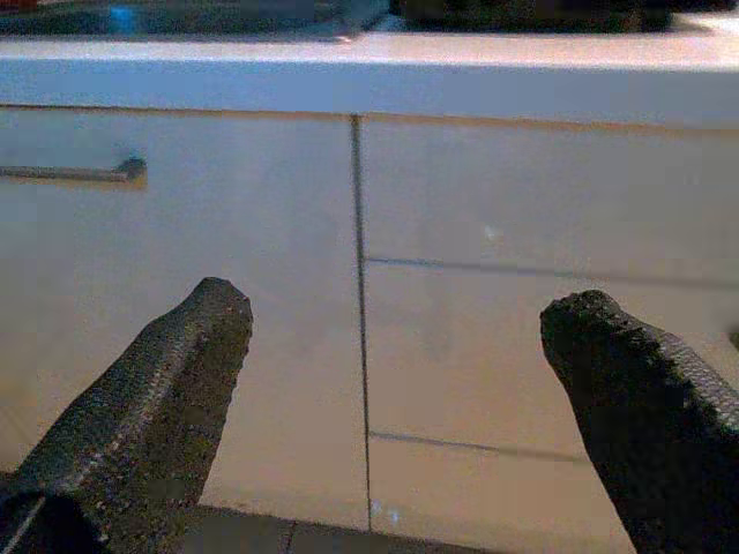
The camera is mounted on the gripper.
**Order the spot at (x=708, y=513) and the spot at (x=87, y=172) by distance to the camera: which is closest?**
the spot at (x=708, y=513)

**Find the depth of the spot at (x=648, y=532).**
7.1 cm

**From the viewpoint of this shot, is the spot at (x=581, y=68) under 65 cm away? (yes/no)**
yes

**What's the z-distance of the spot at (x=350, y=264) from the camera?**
41.7 cm

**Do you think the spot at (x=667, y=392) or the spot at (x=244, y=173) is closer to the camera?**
the spot at (x=667, y=392)

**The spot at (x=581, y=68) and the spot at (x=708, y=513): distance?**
29.3 cm

